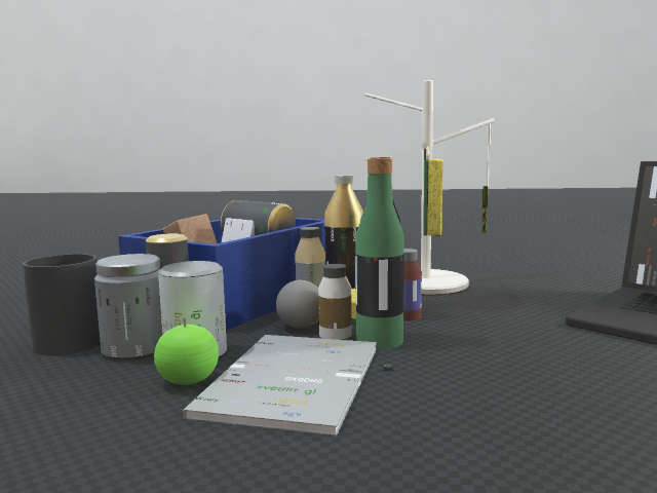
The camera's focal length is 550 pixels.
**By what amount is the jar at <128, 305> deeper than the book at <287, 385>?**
The jar at <128, 305> is farther by 8.4 cm.

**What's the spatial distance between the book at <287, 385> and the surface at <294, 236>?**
approx 36.0 cm

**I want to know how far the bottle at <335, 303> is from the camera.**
The depth is 70.9 cm.

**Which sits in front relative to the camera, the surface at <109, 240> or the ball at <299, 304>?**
The closer one is the ball at <299, 304>.

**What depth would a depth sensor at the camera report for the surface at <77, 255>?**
The camera is 74.0 cm from the surface at <77, 255>.

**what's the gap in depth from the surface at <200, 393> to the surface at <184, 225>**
Close to 32.1 cm.

